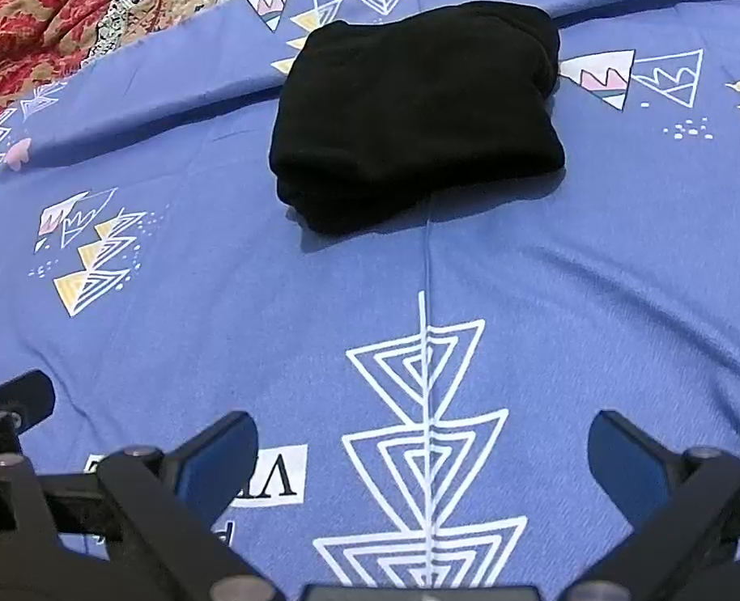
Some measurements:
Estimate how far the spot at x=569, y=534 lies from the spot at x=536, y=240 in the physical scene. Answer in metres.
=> 0.179 metres
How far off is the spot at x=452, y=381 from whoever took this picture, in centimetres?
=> 31.2 centimetres
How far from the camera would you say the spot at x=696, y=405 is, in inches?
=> 9.7 inches
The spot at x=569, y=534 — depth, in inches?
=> 9.2 inches
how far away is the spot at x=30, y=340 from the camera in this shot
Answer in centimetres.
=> 46.4 centimetres
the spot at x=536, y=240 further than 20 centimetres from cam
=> Yep
